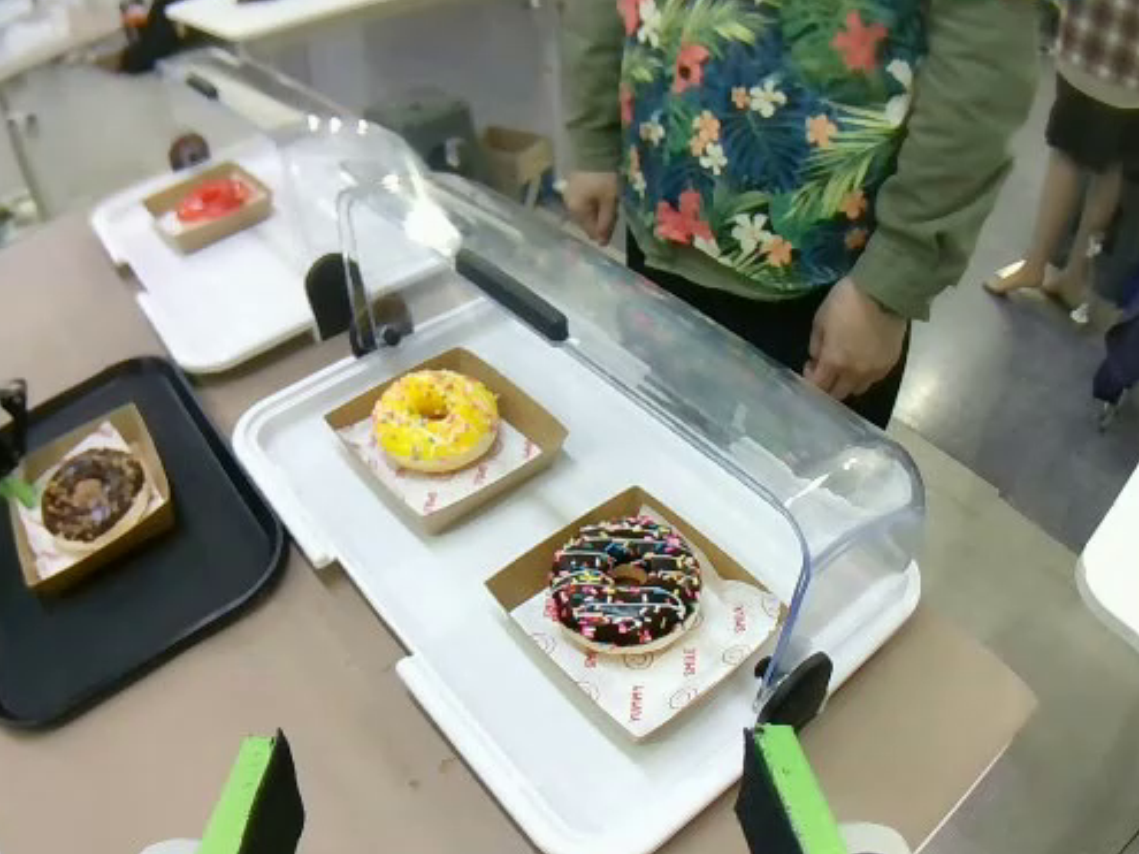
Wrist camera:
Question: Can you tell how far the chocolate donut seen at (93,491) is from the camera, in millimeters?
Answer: 572 mm.

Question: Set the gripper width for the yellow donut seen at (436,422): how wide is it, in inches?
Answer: 3.6 in.

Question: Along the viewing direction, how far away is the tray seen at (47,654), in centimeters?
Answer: 50.8 cm.

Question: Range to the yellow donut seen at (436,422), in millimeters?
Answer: 608 mm.

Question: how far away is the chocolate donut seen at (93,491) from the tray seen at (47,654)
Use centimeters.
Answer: 13.4 cm.

